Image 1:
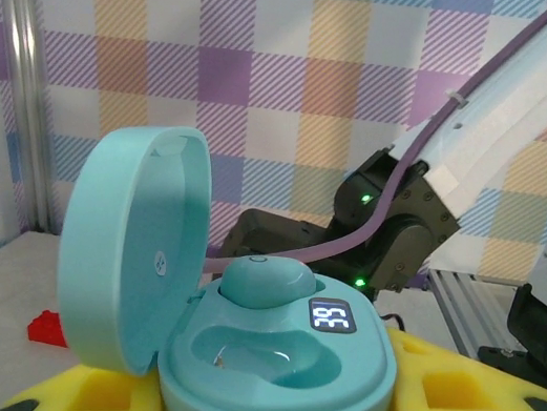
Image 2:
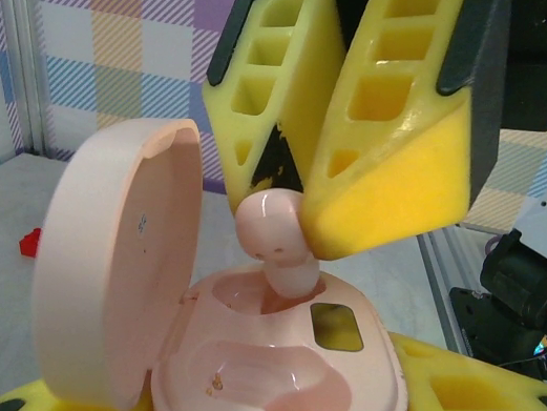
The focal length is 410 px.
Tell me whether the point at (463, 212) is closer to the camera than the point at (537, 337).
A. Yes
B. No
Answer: A
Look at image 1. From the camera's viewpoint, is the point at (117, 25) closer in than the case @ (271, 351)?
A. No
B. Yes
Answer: A
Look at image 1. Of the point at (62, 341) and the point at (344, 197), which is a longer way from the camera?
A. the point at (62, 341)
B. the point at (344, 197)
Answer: A
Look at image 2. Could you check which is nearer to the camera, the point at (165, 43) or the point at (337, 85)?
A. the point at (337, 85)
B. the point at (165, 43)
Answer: A
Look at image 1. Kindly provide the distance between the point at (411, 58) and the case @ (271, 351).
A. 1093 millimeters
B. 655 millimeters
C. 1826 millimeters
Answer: B
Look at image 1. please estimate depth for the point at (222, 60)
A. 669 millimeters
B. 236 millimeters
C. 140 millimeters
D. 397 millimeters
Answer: A
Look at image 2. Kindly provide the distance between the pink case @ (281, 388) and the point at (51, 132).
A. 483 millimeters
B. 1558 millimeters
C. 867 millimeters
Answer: C
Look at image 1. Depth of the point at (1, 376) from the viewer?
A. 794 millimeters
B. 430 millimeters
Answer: B
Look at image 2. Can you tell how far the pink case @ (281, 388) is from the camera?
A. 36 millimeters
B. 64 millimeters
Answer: B
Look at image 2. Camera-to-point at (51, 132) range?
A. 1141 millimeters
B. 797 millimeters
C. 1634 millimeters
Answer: B
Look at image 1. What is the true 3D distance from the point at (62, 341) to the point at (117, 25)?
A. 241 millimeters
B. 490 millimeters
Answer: B
